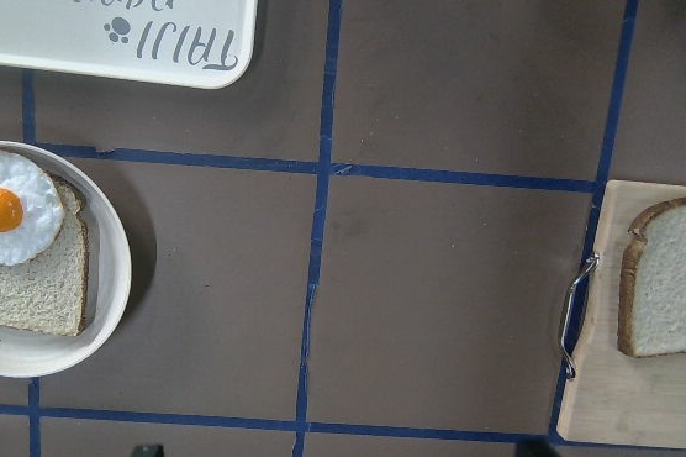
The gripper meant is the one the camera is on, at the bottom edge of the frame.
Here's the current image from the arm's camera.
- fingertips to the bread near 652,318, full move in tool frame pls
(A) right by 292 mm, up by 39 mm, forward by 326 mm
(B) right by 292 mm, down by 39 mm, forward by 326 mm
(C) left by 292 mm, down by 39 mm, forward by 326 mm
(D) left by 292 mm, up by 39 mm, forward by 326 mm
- B
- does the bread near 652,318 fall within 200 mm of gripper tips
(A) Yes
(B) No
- B
